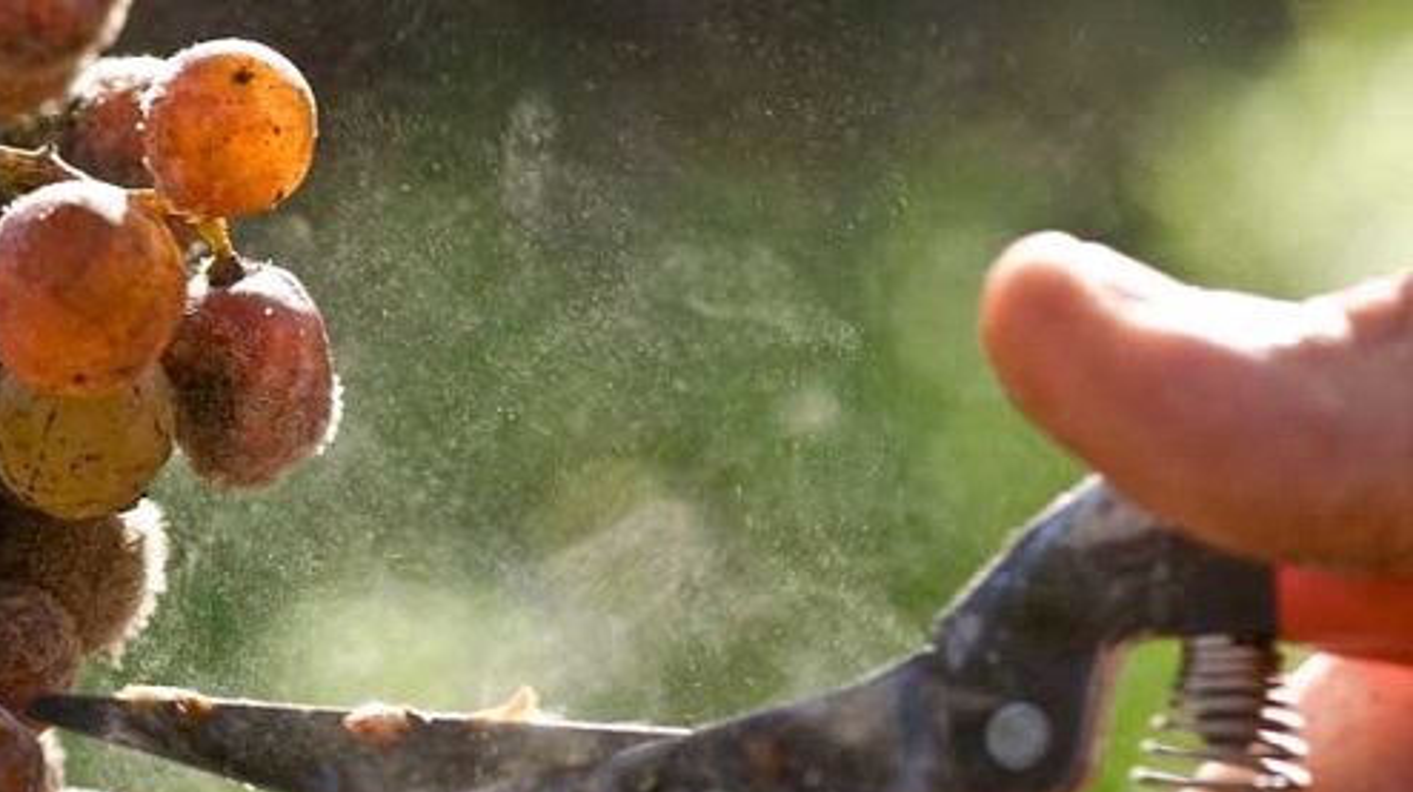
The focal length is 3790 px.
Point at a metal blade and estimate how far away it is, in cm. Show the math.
Location: (336, 747)
Endpoints: (32, 713), (673, 736)
Span in pixels = sqrt((673 - 32)^2 + (736 - 713)^2) = 641 px
True span: about 4.7 cm
Depth = focal length * true span / span in pixels = 3790 * 4.7 / 641 = 27.8 cm
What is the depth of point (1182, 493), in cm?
24.6
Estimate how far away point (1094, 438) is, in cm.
24.7
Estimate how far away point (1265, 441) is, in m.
0.24
